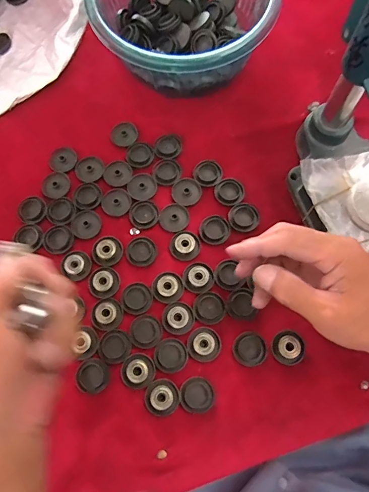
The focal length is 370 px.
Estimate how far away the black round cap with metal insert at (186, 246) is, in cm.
40.4
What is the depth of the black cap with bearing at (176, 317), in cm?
37.8
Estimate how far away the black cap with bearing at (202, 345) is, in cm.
37.2
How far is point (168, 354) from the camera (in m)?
0.366
